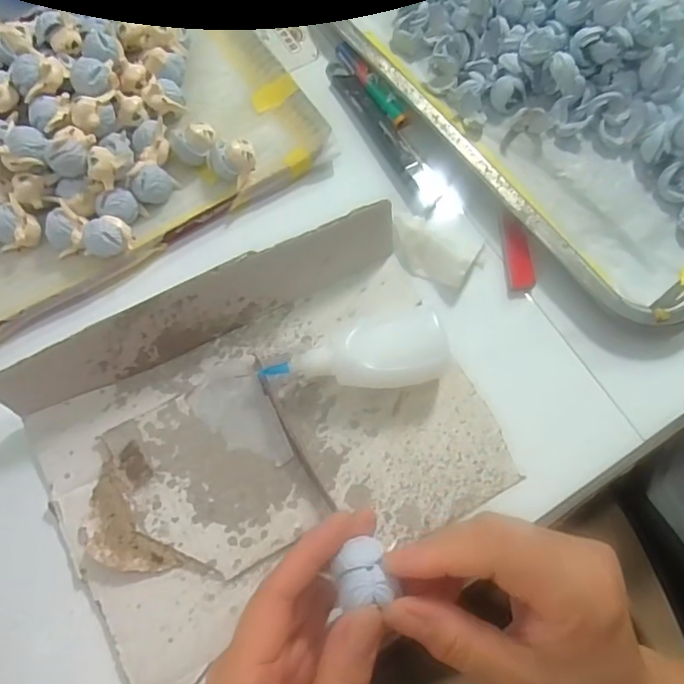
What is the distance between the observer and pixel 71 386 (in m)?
0.312

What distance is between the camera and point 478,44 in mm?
395

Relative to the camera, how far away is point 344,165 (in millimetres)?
389

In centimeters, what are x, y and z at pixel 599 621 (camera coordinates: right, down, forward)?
(9.3, 10.0, 20.5)

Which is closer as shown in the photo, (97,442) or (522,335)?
(97,442)

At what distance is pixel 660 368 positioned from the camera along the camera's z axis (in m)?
0.351

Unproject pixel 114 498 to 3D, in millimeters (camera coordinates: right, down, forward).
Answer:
(-121, 83, 304)

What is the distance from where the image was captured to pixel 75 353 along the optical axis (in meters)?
0.295

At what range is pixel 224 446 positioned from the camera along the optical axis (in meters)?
0.318

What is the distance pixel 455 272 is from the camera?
0.350 metres

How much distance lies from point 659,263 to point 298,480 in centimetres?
26.4

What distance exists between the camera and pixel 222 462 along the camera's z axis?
315 mm

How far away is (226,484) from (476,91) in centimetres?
30.7

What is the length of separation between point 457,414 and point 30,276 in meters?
0.274

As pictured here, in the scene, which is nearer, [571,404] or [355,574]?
[355,574]

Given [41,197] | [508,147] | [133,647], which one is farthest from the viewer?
[508,147]

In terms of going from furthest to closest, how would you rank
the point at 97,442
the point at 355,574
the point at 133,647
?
the point at 97,442 → the point at 133,647 → the point at 355,574

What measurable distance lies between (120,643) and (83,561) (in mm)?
45

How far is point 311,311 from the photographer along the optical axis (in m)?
0.347

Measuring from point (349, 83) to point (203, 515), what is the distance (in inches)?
12.06

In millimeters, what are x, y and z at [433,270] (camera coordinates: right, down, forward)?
(57, -45, 359)

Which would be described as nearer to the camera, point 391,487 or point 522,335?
point 391,487

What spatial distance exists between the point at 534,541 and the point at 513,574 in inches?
0.70
